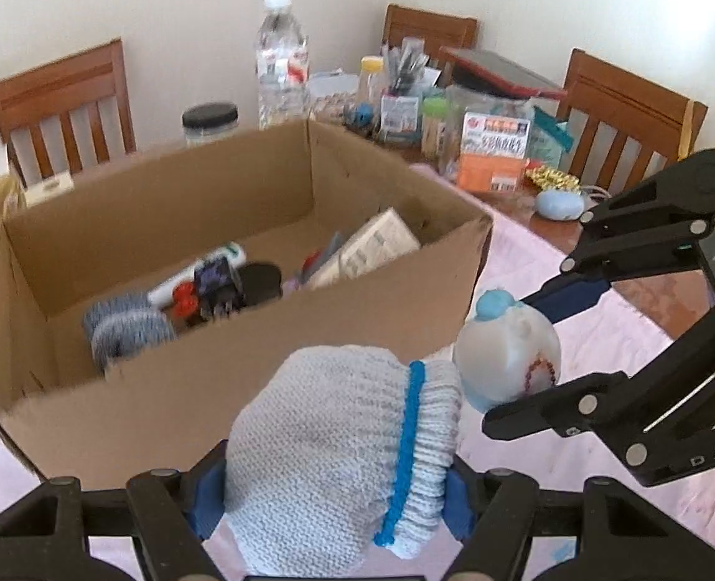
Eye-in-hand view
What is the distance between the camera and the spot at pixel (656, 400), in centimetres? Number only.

11.7

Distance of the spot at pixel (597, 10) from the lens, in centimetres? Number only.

88.4

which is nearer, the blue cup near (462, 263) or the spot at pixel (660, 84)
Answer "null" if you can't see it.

null

